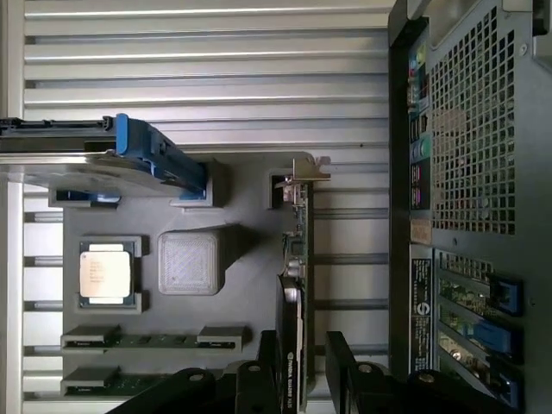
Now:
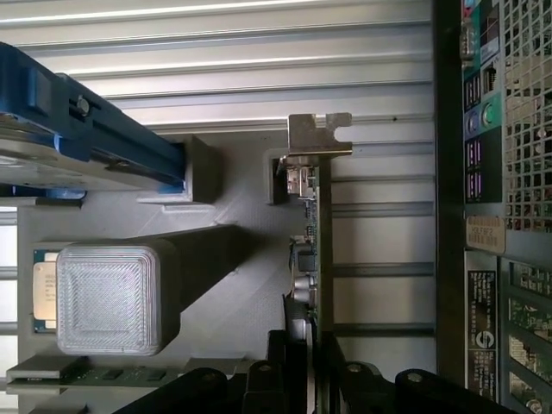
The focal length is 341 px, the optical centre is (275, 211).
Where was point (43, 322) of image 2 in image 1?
[87, 299]
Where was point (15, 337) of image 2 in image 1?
[60, 313]
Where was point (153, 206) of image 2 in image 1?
[177, 209]
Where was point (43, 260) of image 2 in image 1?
[88, 250]
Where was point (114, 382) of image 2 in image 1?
[146, 345]
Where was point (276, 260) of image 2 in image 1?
[271, 251]
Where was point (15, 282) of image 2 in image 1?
[58, 268]
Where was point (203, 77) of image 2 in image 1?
[215, 108]
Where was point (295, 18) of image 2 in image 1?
[288, 66]
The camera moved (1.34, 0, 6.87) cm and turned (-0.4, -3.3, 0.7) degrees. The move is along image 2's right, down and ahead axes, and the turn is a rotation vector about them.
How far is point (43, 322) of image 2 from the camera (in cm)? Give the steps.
Match in image 1: (87, 299)
Lens distortion: small
With the camera's turn undone = (87, 299) rotated by (0.4, 3.3, -0.7) degrees = (113, 296)
Shift in x = 113 - 43 = 70 px
Pixels from centre = 113 - 275 = -162 px
Depth = (focal length · move right - pixels from centre · move ahead) / shift = (341 · 1.34 - (-162) · 6.87) / 70 = (456.94 - (-1112.94)) / 70 = 1569.88 / 70 = 22.4 cm
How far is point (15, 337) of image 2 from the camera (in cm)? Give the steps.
Match in image 1: (60, 313)
Lens distortion: small
With the camera's turn undone = (60, 313) rotated by (0.4, 3.3, -0.7) degrees = (88, 309)
Shift in x = 88 - 15 = 73 px
Pixels from centre = 88 - 275 = -187 px
Depth = (focal length · move right - pixels from centre · move ahead) / shift = (341 · 1.34 - (-187) · 6.87) / 73 = (456.94 - (-1284.69)) / 73 = 1741.63 / 73 = 23.9 cm
